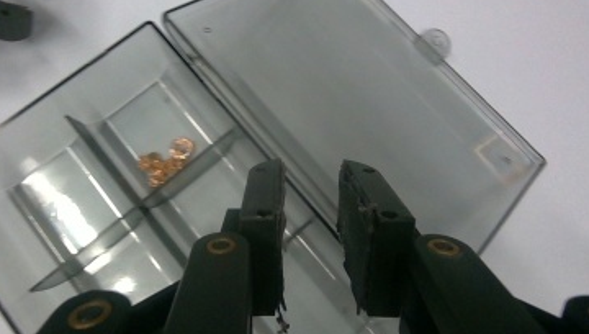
Find the depth of the spot at pixel <218, 251>.
6.9 cm.
Tell me the distance from the viewpoint to the spot at pixel <28, 213>.
18.2 cm.
Estimate, in the real 3D scene, the distance from the spot at pixel <262, 236> to the spot at pixel <28, 213>.
17.3 cm.
Is the spot at pixel <494, 149> nearer to the camera than the spot at pixel <262, 236>, or the other way round?
The spot at pixel <262, 236>.
From the camera's point of view, which is nearer: the spot at pixel <388, 208> or the spot at pixel <372, 94>?
The spot at pixel <388, 208>.
Find the depth of the spot at pixel <185, 234>.
18.5 cm.
